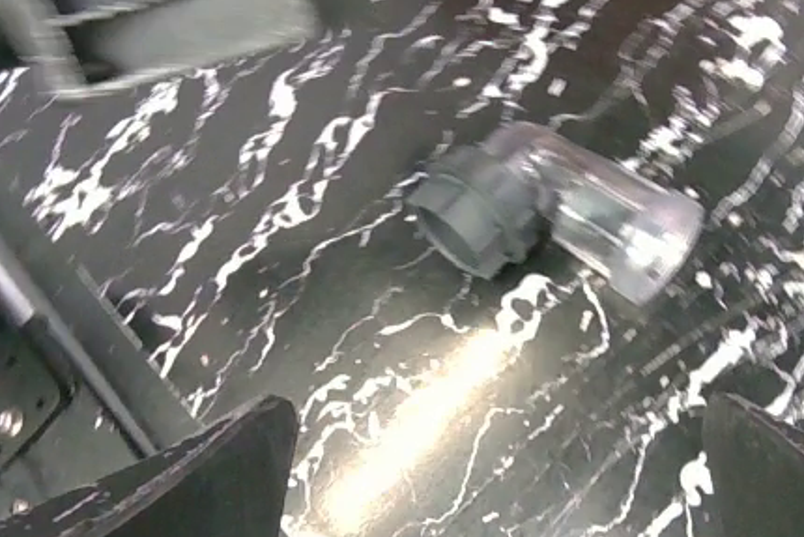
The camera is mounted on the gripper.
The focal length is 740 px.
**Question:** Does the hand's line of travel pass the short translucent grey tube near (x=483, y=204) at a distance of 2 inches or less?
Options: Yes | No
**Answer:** No

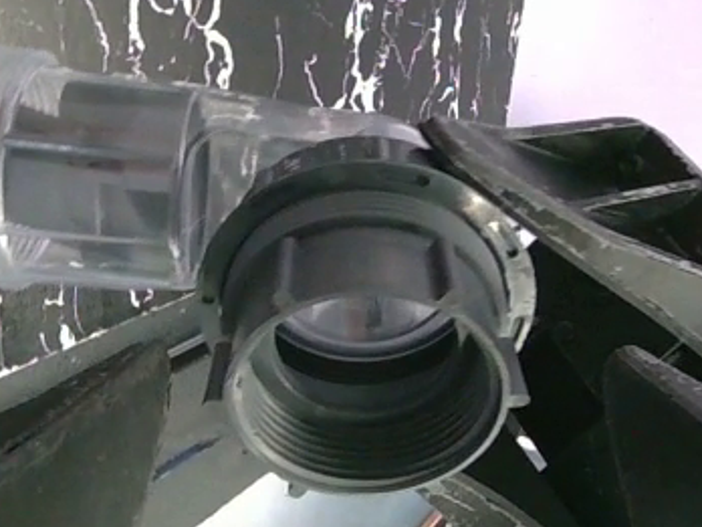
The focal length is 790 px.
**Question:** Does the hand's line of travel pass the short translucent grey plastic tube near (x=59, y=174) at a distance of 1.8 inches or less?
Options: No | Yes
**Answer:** No

